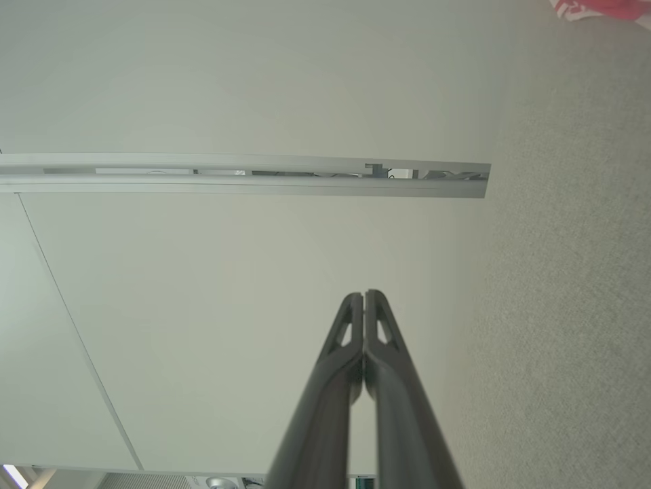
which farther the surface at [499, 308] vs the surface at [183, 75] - the surface at [183, 75]
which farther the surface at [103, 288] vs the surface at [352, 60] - the surface at [103, 288]
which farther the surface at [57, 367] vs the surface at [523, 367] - the surface at [57, 367]
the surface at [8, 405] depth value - 0.975 meters
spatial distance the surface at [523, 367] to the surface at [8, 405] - 1.341 meters
